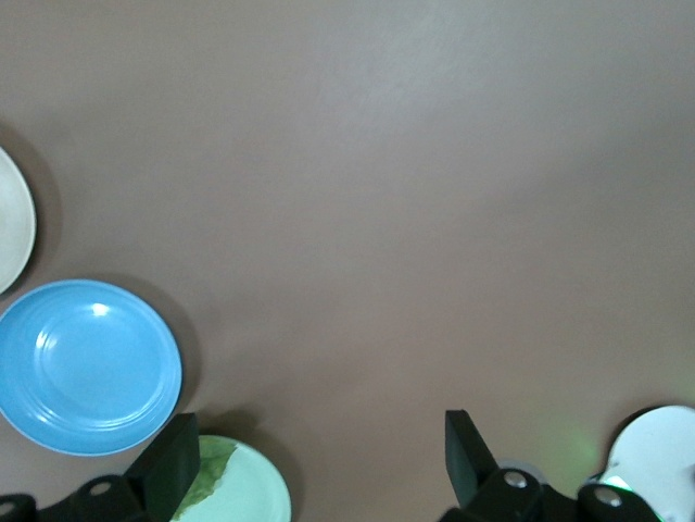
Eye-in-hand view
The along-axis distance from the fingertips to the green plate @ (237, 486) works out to 30 cm.
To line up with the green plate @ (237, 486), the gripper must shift left.
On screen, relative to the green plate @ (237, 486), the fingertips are higher.
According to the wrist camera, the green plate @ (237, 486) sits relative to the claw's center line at 24 cm down.
